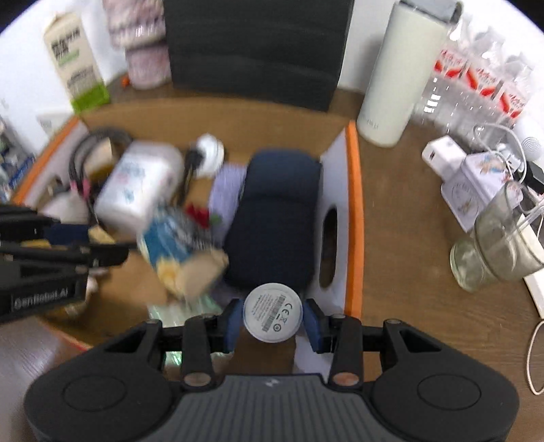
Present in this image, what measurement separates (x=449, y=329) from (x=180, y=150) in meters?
0.348

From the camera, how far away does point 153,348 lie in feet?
0.228

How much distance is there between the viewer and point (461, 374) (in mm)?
48

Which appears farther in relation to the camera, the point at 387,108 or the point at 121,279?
the point at 387,108

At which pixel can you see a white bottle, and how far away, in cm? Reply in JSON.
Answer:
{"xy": [401, 71], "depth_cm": 19.3}

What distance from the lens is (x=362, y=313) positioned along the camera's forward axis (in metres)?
0.204

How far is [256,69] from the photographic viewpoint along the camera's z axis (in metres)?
0.280

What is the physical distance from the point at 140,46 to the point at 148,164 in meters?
0.271

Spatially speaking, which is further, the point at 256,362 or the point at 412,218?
the point at 412,218

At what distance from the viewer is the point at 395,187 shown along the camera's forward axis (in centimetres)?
26.1

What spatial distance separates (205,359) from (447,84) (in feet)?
1.383

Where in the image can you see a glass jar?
[500,238]

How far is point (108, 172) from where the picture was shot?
9.07 inches

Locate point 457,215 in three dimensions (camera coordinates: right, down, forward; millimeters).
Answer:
(225, -37, 245)

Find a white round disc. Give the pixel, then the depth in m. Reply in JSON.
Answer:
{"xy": [273, 311], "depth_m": 0.137}

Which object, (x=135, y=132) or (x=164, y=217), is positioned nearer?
(x=164, y=217)

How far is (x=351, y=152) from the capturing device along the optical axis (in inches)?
7.17

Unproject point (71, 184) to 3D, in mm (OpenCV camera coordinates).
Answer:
(-212, -64, 200)

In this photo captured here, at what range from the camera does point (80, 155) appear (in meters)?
0.218

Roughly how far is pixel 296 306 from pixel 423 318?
0.146 m
